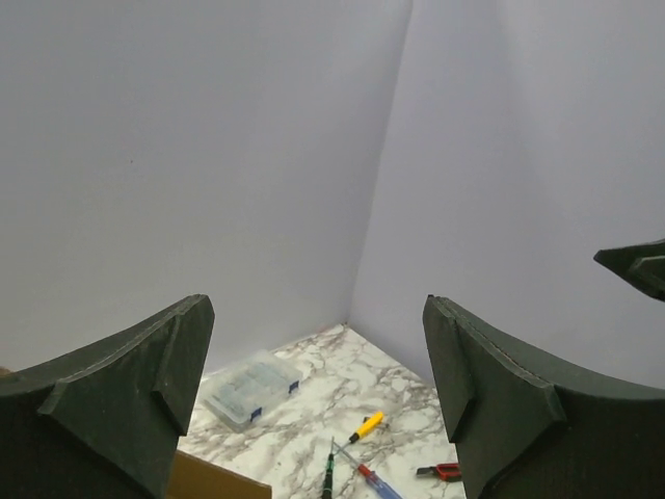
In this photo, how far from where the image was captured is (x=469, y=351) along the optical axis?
0.104m

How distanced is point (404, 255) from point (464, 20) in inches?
22.27

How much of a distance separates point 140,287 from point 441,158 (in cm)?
71.8

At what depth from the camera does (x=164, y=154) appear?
68.8 centimetres

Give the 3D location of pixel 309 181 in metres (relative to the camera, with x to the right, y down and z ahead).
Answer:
(-0.062, -0.169, 0.941)

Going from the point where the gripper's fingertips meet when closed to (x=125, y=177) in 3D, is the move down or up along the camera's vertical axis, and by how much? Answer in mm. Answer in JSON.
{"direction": "up", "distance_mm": 145}

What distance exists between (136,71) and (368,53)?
51.7 cm

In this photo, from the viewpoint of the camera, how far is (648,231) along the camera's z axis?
0.710 meters

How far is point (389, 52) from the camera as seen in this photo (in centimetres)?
96.4

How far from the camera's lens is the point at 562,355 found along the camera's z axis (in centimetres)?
83.8

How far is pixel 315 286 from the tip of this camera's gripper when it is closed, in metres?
0.962

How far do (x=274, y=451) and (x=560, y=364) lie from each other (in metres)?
0.800

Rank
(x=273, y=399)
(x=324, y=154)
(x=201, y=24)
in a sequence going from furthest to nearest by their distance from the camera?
(x=324, y=154)
(x=273, y=399)
(x=201, y=24)

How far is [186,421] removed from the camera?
0.124 meters

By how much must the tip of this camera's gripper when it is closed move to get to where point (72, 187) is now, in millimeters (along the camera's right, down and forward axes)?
(-394, -121, 464)

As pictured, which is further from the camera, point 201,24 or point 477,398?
point 201,24

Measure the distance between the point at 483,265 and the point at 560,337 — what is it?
217mm

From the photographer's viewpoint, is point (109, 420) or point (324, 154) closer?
point (109, 420)

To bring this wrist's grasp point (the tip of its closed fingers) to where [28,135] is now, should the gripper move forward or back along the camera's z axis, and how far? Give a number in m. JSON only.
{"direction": "forward", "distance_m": 0.402}

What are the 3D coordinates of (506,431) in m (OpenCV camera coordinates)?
(0.035, 0.036, 0.082)

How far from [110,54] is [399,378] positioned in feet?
2.996

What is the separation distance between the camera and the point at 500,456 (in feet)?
0.279

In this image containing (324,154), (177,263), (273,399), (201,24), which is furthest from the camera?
(324,154)

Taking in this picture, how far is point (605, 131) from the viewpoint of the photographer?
28.94 inches

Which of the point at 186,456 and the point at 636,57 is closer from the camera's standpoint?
the point at 186,456

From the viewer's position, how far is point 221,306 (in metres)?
0.908

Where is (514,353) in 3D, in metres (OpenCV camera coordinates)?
(0.040, 0.022, 0.090)
